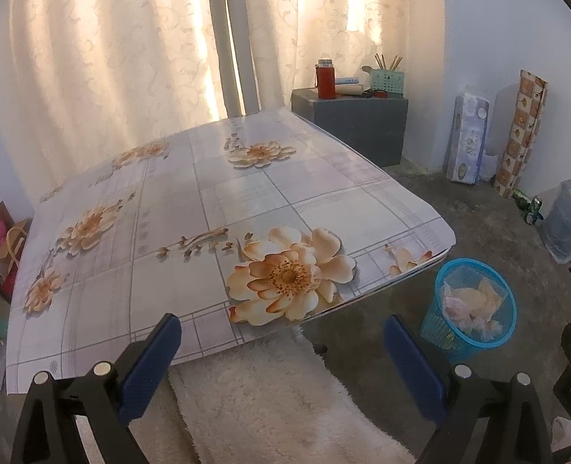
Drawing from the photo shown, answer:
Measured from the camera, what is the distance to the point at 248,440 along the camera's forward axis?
4.88 inches

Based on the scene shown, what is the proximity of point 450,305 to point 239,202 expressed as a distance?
488 mm

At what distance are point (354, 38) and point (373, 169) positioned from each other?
3.992 feet

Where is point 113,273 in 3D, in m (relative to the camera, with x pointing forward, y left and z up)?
(0.237, 0.198, -0.045)

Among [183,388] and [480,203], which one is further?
[480,203]

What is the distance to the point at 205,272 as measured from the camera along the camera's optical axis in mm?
230

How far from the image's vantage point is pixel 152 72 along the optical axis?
2.672 ft

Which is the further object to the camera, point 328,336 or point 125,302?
point 328,336

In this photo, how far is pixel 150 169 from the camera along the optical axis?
1.418 ft

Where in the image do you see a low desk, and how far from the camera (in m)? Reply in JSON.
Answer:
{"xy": [181, 219], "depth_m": 0.299}

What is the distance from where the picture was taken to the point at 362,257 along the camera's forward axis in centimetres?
22.6

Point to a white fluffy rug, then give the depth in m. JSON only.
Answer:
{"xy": [279, 415], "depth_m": 0.137}

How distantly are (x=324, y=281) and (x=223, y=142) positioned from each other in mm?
382

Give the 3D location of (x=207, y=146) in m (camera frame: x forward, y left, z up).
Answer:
(0.470, 0.156, 0.174)

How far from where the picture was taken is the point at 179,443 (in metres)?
0.123

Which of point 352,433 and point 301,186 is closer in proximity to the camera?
point 352,433

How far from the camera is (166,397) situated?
148 millimetres

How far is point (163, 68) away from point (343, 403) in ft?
3.999

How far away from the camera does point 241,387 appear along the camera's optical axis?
0.153 metres
